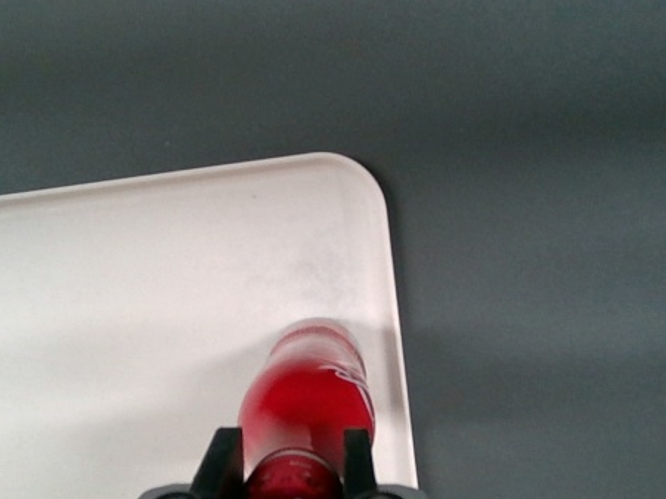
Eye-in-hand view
Prompt: Estimate how far from the lens pixel (455, 191) is. (in centimetres)
Response: 30.8 cm

Prompt: What's the camera depth reading for pixel (392, 39) (centimetres)?
Response: 30.6 cm

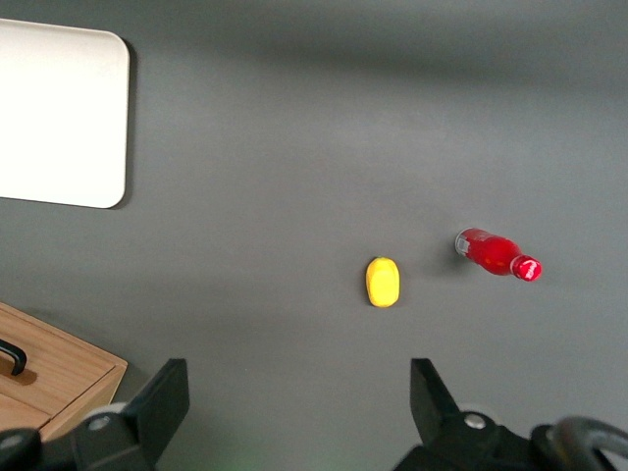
Prompt: Estimate how far from the lens pixel (409, 143) is. (in centimetres)
Response: 58.7 cm

Prompt: What's the camera depth reading for pixel (547, 52) (centimetres)?
Response: 56.6 cm

